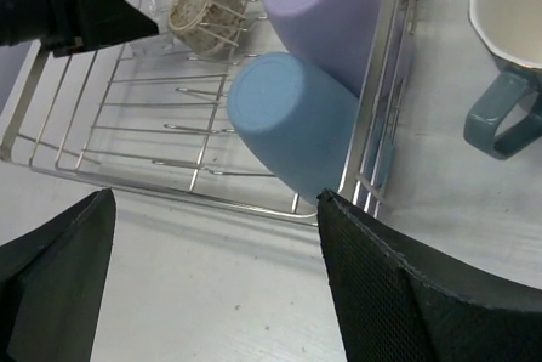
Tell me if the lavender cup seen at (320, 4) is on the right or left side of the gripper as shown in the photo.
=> right
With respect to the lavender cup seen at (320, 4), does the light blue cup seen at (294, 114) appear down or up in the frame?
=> down
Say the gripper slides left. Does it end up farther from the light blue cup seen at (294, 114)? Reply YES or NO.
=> YES
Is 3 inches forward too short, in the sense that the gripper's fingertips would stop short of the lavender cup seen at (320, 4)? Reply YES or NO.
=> YES
